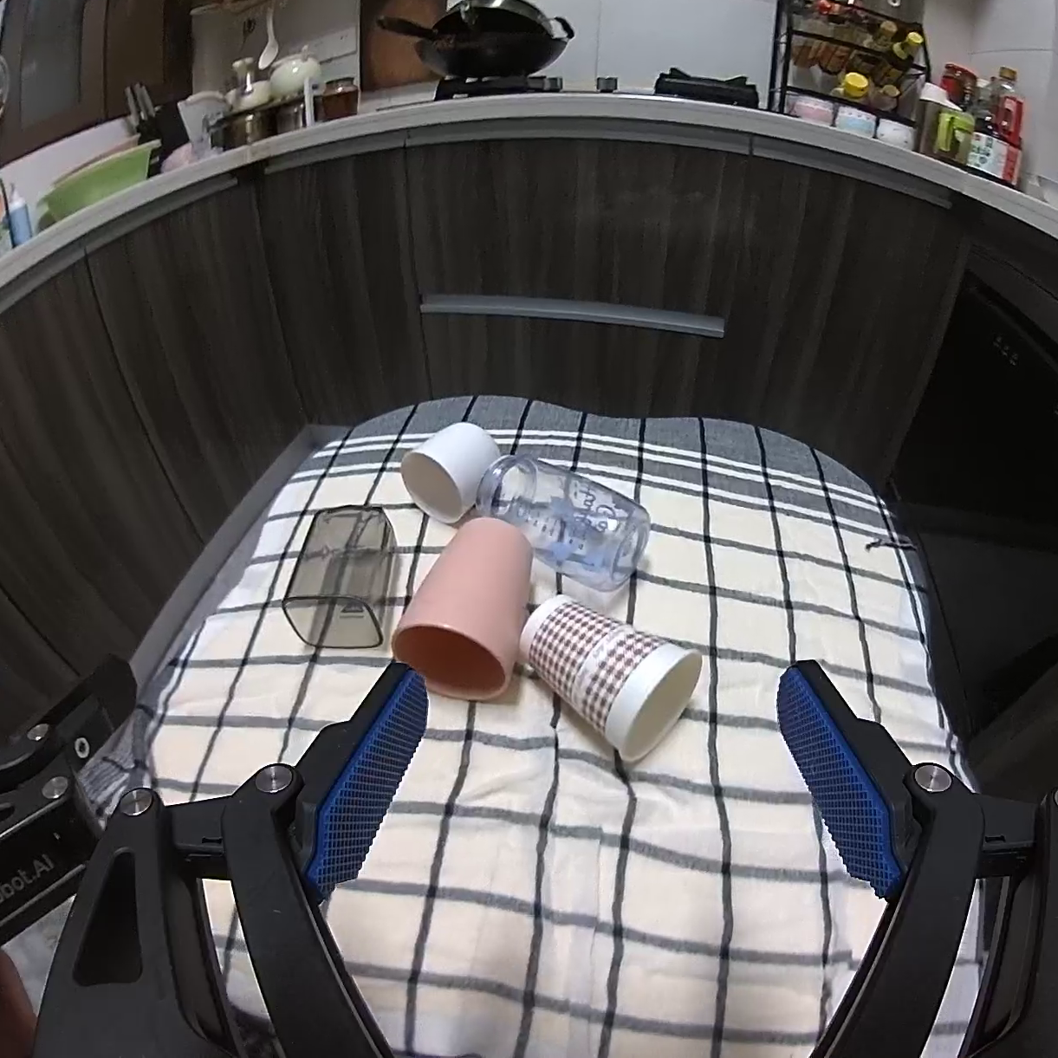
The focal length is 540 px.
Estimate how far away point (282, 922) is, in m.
0.04
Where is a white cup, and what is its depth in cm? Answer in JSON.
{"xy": [447, 470], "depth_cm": 39.6}
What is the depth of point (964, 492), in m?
0.71
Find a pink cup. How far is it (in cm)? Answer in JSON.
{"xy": [464, 613], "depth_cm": 29.1}
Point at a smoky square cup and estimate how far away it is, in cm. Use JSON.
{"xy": [343, 578], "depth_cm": 33.5}
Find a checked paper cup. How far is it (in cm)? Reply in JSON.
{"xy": [607, 669], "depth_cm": 27.9}
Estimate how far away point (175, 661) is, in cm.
31.3
